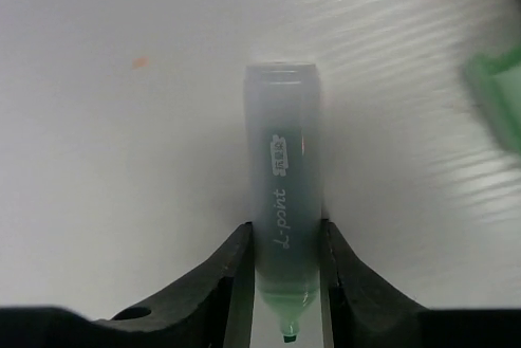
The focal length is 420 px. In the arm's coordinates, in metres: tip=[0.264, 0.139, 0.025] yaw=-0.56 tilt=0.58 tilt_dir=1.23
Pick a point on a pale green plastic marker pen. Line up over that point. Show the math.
Pale green plastic marker pen: at (281, 91)
Where the gripper would land: (288, 233)
Offset right in the image ≈ -0.001 m
Offset up in the image ≈ 0.050 m
Image right, in the arm's axes = (cos(yaw), sin(yaw)) = (cos(-0.56), sin(-0.56)) = (0.847, -0.531)
Image up, in the arm's axes = (-sin(yaw), cos(yaw)) = (0.531, 0.847)
Move = offset right * image right + offset up * image up = -0.001 * (0.847, -0.531) + 0.050 * (0.531, 0.847) = (0.026, 0.043) m
New position = tip + move = (0.264, 0.139) + (0.026, 0.043) = (0.290, 0.182) m
Length of the move = sqrt(0.026^2 + 0.043^2) = 0.050 m
Lined up to begin with (within 0.02 m)? 0.050 >= 0.02, so no
